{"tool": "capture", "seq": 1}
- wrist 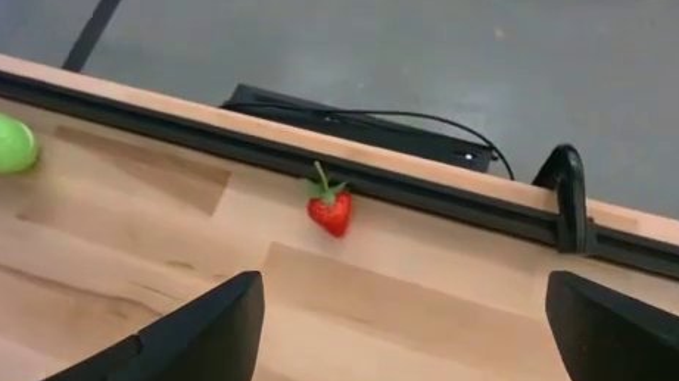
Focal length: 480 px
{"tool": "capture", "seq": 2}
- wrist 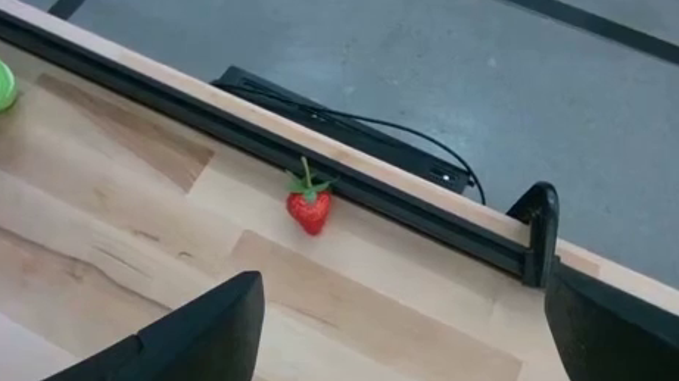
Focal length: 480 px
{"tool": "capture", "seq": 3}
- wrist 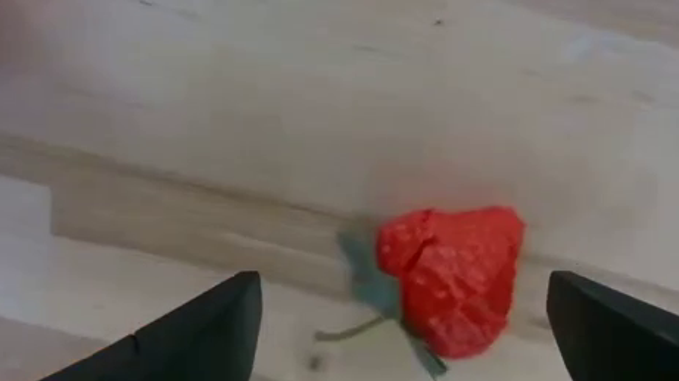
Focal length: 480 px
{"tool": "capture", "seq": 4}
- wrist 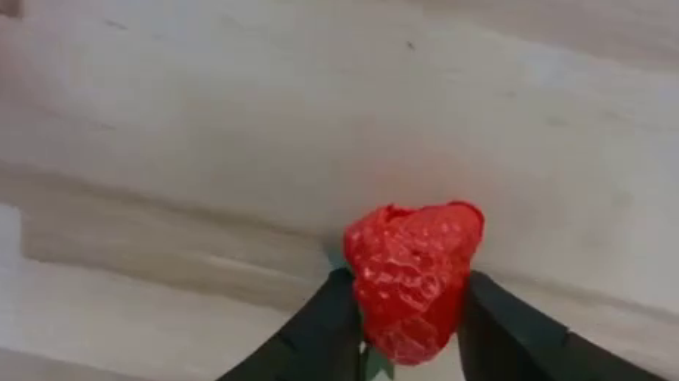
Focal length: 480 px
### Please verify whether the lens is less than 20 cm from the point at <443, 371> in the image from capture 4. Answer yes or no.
Yes.

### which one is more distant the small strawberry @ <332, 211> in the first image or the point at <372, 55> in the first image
The point at <372, 55> in the first image.

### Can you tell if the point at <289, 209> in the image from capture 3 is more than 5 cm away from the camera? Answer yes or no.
Yes.

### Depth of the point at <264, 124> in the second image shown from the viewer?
38.8 cm.

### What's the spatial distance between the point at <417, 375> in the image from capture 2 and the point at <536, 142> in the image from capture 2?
119.7 cm.

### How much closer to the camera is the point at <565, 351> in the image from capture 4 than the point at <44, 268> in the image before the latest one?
6.4 cm.

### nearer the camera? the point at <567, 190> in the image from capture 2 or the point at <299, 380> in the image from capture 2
The point at <299, 380> in the image from capture 2.

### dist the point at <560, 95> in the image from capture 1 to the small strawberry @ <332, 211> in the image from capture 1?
121.5 cm.

